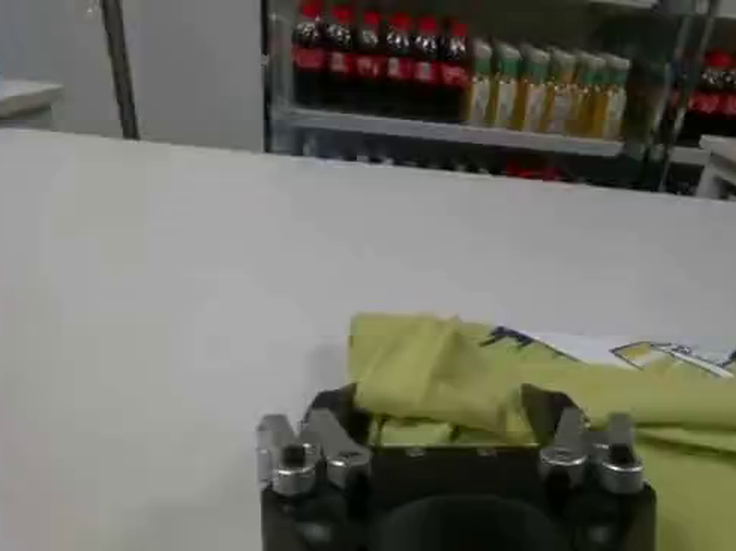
(1) Which is nearer to the camera, would you say: the spot at pixel <675, 521> or the spot at pixel <161, 315>?
Solution: Should be the spot at pixel <675, 521>.
(2) I'm checking: the spot at pixel <44, 295> further than 8 inches from the camera? (Y/N)
Solution: Y
(3) Along the viewing direction, how far away is the spot at pixel <161, 71>?
Solution: 71.0 inches.
(4) depth of the spot at pixel <312, 48>
Solution: Its depth is about 48.3 inches.
